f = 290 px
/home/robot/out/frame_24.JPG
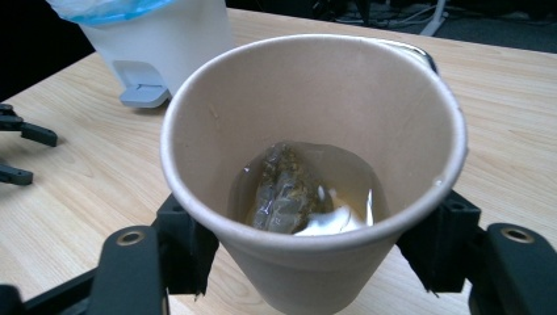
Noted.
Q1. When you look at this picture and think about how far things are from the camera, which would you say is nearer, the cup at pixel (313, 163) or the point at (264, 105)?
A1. It looks like the point at (264, 105) is nearer.

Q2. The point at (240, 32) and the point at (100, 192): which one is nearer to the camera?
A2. Pretty sure it's the point at (100, 192).

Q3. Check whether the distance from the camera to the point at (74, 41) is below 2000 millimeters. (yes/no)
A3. yes

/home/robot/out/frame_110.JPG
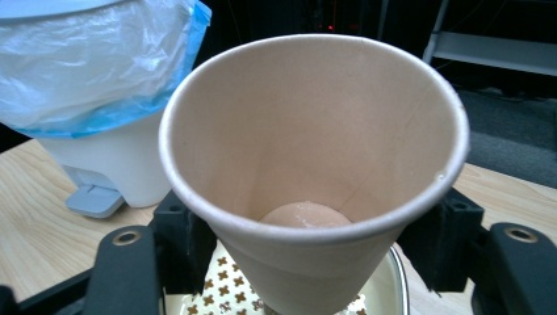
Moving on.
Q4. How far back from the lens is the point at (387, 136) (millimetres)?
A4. Estimated at 94 millimeters.

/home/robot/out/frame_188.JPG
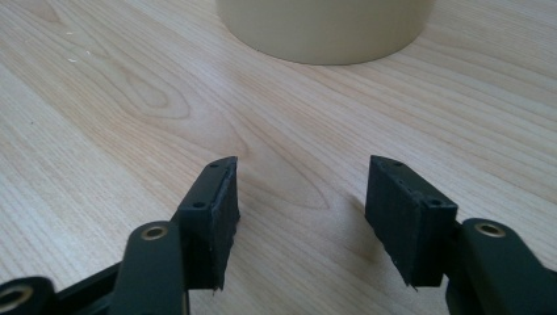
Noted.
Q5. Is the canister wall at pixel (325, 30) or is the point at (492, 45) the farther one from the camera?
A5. I'd go with the point at (492, 45).

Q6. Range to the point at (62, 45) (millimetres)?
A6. Estimated at 163 millimeters.

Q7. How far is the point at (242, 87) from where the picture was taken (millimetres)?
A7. Roughly 144 millimeters from the viewpoint.

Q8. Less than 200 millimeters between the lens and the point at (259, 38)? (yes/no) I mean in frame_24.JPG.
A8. no

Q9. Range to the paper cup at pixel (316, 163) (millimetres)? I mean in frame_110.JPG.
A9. 138 millimeters, roughly.

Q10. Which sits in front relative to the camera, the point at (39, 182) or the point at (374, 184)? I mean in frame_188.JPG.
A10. Should be the point at (374, 184).

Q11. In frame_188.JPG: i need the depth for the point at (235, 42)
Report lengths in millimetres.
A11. That's 163 millimeters.

